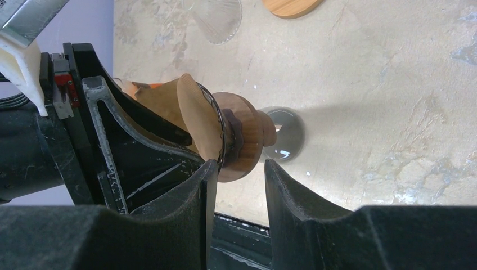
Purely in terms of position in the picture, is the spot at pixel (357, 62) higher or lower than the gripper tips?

higher

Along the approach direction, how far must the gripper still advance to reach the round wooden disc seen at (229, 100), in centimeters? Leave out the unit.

11

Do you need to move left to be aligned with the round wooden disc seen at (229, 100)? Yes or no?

yes

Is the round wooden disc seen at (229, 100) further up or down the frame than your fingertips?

up

